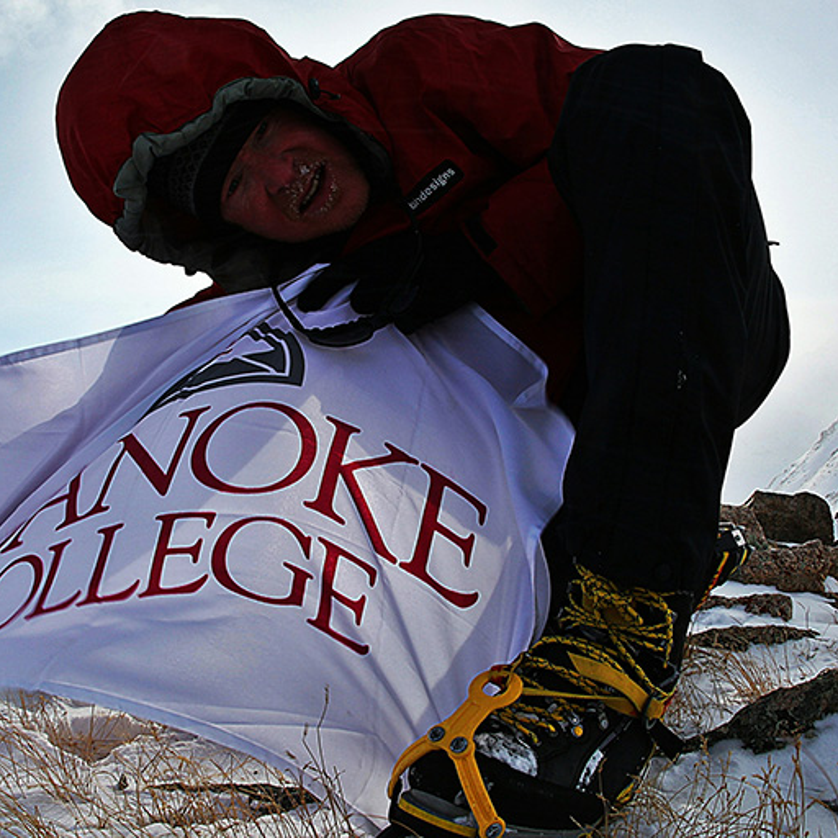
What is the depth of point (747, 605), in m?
2.90
